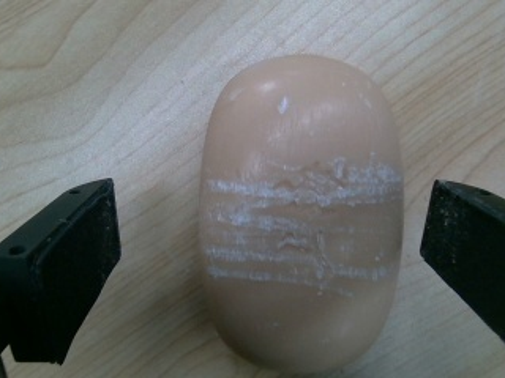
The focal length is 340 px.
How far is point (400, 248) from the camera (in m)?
0.096
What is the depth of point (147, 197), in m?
0.118
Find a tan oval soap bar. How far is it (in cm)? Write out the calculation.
Pixel: (299, 229)
Edges: (199, 214), (403, 214)
Size in pixels = 403 - 199 = 204 px
True size ≈ 5.7 cm
Depth = focal length * true size / size in pixels = 340 * 5.7 / 204 = 9.5 cm
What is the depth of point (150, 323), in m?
0.119
